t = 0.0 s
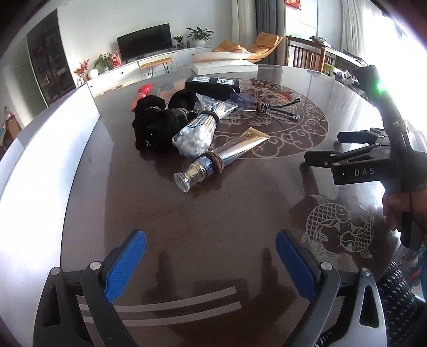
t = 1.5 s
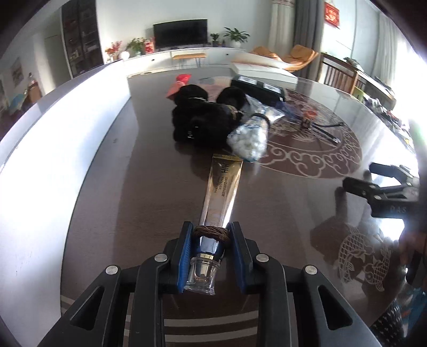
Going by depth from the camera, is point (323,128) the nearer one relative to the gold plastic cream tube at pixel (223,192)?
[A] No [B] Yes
[A] No
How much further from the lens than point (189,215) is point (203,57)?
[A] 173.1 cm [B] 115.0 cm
[A] 173.1 cm
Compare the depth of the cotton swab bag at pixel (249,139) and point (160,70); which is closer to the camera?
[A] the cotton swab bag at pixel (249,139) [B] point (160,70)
[A] the cotton swab bag at pixel (249,139)
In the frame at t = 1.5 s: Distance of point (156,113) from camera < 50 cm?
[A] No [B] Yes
[B] Yes
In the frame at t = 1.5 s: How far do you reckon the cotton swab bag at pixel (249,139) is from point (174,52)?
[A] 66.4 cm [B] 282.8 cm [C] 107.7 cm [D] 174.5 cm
[B] 282.8 cm
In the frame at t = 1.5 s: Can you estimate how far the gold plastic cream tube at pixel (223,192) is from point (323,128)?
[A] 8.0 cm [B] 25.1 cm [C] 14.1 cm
[B] 25.1 cm
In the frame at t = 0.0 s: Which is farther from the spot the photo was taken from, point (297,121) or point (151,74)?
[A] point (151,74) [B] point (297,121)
[A] point (151,74)
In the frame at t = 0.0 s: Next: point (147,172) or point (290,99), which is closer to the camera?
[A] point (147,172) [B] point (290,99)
[A] point (147,172)
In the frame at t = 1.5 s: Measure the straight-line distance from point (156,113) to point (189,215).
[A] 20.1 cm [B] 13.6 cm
[A] 20.1 cm
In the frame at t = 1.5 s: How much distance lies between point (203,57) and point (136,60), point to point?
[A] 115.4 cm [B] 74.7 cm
[A] 115.4 cm
